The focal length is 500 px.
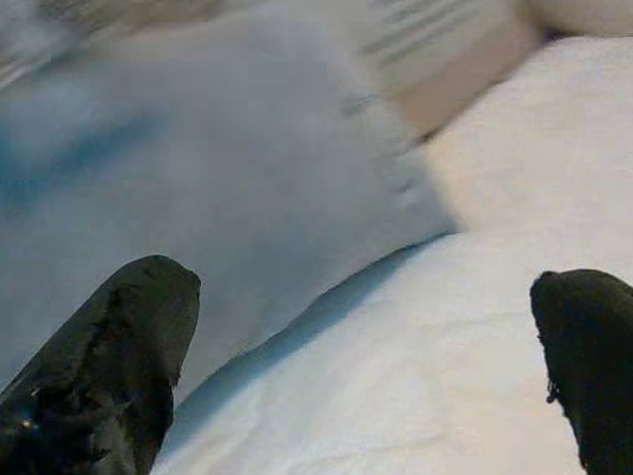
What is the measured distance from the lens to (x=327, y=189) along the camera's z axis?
32.6 cm

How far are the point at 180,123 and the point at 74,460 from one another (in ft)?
0.81

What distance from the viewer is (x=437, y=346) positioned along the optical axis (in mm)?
328

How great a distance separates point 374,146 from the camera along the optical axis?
0.36 metres

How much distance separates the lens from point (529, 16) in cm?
88.1

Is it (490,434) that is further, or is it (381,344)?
(381,344)

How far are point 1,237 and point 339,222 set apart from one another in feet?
0.63

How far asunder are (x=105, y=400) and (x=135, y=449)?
0.01 m

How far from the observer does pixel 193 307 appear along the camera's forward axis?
100 mm

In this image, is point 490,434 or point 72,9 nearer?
point 490,434

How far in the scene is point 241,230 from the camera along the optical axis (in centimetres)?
28.8

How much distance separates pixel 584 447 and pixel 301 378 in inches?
10.07

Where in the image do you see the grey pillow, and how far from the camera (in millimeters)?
(178, 214), 271 millimeters

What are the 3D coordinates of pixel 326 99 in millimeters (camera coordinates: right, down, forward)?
(7, -94, 338)

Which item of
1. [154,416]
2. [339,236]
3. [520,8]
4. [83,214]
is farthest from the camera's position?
[520,8]

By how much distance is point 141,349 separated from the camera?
0.249ft

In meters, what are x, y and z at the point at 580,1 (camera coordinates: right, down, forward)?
(0.457, -0.407, 0.844)

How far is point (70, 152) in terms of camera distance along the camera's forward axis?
0.837 feet
